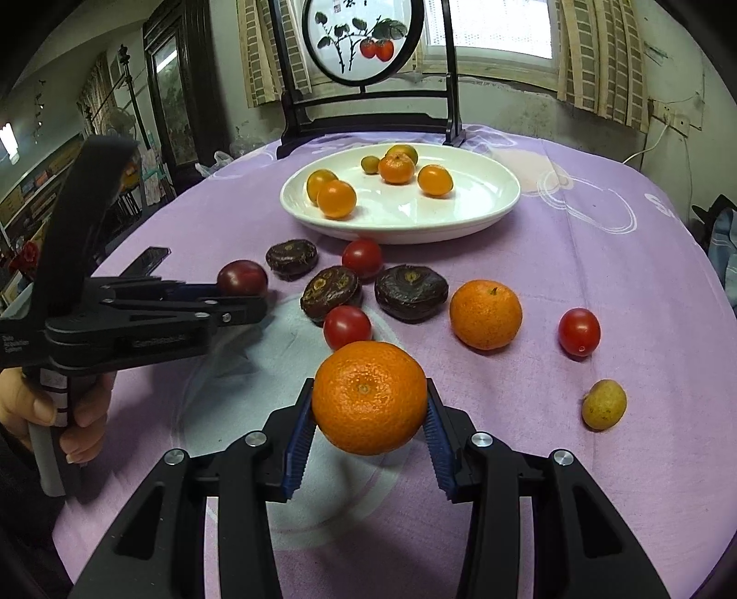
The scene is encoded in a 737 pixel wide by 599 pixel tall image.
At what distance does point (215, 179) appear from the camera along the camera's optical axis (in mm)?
449

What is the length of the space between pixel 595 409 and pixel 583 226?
21.3 cm

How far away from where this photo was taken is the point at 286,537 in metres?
0.10

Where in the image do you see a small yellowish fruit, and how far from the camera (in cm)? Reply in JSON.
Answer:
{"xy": [604, 404], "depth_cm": 10.4}

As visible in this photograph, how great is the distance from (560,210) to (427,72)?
3.063 ft

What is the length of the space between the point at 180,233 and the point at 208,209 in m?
0.06

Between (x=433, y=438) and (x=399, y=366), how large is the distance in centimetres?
2.9

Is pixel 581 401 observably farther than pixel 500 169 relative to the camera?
No

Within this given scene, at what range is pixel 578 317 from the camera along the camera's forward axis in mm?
138

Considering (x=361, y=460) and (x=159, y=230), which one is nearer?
(x=361, y=460)

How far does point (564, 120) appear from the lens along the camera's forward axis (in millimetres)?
649

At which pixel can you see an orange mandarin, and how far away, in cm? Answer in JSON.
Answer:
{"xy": [368, 396], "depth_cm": 9.3}

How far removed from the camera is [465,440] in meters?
0.08

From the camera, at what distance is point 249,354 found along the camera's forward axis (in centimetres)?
18.0

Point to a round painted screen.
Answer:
(363, 41)

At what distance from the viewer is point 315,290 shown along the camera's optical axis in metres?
0.18

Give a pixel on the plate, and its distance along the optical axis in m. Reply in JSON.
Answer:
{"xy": [460, 221], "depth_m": 0.189}

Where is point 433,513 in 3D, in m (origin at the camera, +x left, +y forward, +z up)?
(-0.029, 0.104, -0.091)

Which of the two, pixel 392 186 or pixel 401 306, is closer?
pixel 401 306

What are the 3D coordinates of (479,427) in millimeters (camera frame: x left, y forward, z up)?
(-56, 129, -58)

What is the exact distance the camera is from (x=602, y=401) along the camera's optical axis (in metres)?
0.11
